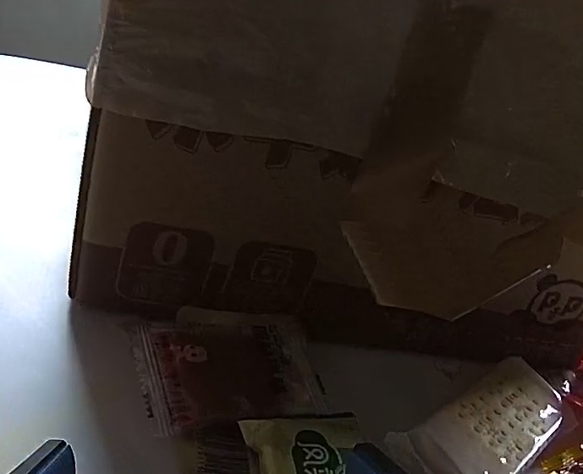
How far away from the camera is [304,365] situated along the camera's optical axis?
267 millimetres

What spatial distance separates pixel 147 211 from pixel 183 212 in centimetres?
1.4

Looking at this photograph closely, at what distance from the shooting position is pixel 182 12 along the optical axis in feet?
0.635

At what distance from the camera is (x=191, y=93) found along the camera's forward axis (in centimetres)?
21.1

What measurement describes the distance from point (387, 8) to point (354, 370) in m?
0.167

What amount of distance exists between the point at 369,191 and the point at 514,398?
0.431ft

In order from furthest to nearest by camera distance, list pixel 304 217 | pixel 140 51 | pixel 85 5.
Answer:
pixel 85 5 → pixel 304 217 → pixel 140 51

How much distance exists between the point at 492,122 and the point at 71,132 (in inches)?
10.40

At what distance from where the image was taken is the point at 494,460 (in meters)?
0.250

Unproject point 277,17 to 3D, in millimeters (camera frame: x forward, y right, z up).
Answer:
(199, -3, 72)

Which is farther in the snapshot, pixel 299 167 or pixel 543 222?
pixel 543 222

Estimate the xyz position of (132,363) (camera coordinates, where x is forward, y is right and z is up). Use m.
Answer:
(0.253, -0.066, -0.052)

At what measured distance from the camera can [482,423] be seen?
26.7 cm

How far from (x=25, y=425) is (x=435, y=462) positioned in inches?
6.38

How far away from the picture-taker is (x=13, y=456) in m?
0.199

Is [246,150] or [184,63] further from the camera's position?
[246,150]

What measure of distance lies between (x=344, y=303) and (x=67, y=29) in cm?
133.3

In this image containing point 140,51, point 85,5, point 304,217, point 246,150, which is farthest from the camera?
point 85,5

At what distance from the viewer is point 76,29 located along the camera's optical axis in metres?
1.386

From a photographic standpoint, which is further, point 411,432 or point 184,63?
point 411,432

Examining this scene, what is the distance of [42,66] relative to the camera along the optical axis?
451 millimetres

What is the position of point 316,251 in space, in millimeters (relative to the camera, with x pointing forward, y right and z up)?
(264, 10, -6)

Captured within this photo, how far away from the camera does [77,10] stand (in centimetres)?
135.9
